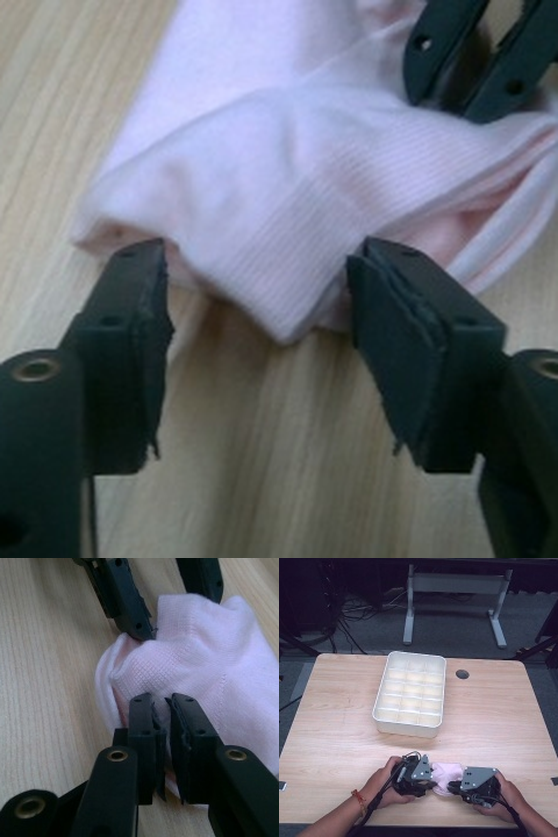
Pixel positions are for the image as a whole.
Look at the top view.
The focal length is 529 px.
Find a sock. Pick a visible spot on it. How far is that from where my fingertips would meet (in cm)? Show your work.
Where the fingertips would meet: at (273, 300), depth ≈ 11.2 cm
Sock: at (318, 170), depth ≈ 9.0 cm
Forward = object depth - fingertip depth = 9.0 - 11.2 = -2.2 cm
Right of the fingertips ≈ 0.6 cm
Down from the fingertips ≈ -2.3 cm
Straight-line distance = √(forward² + right² + down²) = √((-2.2)² + 0.6² + (-2.3)²) = 3.2 cm
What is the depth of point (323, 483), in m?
0.10
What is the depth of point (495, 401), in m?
0.07
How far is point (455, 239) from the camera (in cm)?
9.9
